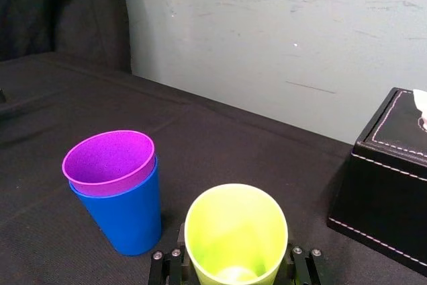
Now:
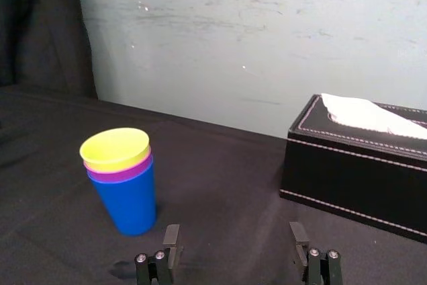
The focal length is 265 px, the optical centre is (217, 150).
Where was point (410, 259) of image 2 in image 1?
out of view
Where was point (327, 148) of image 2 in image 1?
[418, 177]
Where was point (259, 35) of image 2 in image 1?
[320, 5]
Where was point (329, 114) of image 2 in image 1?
[421, 120]
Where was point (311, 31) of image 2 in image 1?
[392, 1]
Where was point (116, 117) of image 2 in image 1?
[142, 95]
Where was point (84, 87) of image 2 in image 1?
[119, 59]
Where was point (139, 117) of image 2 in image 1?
[167, 98]
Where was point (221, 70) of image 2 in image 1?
[268, 47]
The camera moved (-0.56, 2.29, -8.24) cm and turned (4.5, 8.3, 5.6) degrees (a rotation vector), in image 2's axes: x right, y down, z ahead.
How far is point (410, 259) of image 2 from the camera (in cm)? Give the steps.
In image 1: out of view, so can't triangulate
Depth ≈ 25.4 cm
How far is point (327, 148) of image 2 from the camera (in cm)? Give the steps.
In image 1: (418, 177)
Lens distortion: small
Corrected for the turn = (418, 177) rotated by (-4.5, -8.3, -5.6) degrees = (367, 178)
Disparity in x = 367 − 327 = 40 px
Pixels from centre = 367 − 217 = 150 px
Depth = (focal length × move right − pixels from centre × move ahead) / disparity = (265 × (-0.56) − 150 × (-8.24)) / 40 = (-148.4 − (-1236)) / 40 = 1087.6 / 40 = 27.2 cm
